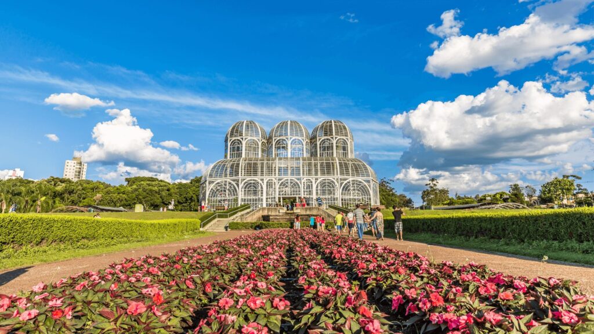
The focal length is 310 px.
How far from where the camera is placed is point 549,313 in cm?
237

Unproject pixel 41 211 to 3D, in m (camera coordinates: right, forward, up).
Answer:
(-25.38, 30.78, -4.41)

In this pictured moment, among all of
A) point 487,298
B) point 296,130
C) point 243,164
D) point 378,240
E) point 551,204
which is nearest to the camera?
point 487,298

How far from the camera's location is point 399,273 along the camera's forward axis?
4.32 meters

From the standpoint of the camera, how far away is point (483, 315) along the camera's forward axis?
2.47 m

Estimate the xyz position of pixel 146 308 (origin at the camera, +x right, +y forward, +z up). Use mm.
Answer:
(-1288, 2652, -1214)

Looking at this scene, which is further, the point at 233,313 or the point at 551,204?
the point at 551,204

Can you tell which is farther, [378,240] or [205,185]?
[205,185]

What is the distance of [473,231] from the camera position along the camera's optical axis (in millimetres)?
13805

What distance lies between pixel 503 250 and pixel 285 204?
1128 inches

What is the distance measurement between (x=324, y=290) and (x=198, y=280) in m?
1.74

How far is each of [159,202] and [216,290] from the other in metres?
65.5

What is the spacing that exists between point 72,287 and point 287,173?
36322mm

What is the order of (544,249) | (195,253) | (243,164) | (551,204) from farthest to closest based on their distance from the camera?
(551,204) → (243,164) → (544,249) → (195,253)

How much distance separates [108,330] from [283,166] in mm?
38087

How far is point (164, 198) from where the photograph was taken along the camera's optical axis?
209 ft

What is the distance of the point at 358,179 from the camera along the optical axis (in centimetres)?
3947

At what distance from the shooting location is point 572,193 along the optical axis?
237 ft

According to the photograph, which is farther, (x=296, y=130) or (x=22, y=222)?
(x=296, y=130)

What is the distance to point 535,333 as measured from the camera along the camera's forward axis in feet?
6.89

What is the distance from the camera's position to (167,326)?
8.46 ft

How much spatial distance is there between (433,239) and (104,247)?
48.1ft

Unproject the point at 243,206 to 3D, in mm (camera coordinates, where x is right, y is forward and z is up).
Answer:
(-6086, 35531, -4489)
